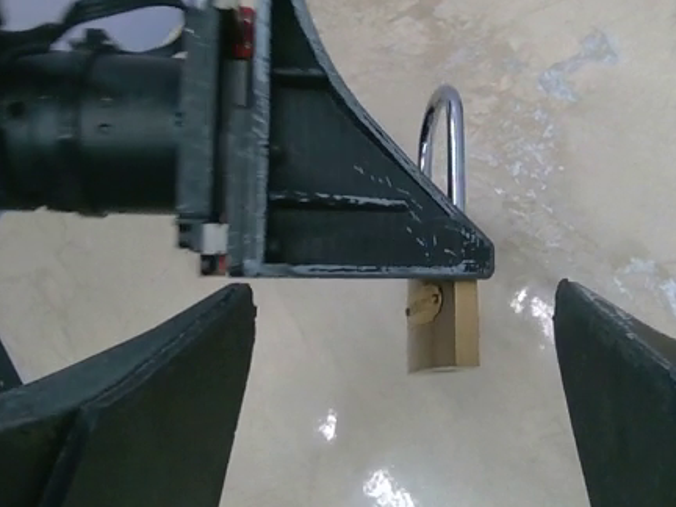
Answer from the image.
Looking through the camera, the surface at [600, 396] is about 108 mm away.
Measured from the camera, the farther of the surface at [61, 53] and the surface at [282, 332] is the surface at [282, 332].
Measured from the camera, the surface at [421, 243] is 193 mm away.
